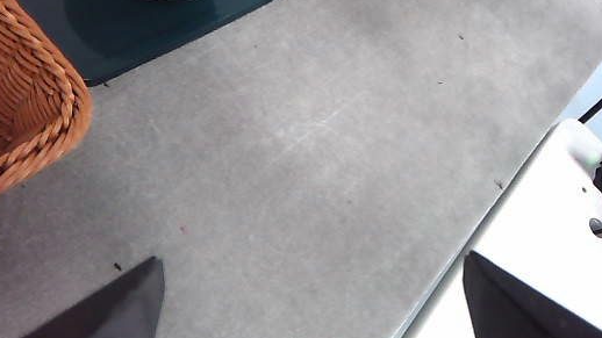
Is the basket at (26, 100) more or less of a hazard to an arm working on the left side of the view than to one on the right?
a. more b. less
a

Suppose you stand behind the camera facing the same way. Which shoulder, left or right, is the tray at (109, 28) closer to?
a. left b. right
a

